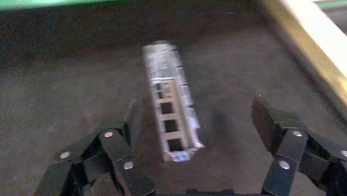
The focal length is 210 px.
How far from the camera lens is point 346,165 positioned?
0.087m

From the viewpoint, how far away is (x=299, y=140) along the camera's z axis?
0.102 meters

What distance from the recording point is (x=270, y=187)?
7.6 centimetres

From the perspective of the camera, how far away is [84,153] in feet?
0.341

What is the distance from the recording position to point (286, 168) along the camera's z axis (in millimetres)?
84

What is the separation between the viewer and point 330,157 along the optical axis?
0.310 ft

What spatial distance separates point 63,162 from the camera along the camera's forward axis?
0.319 feet
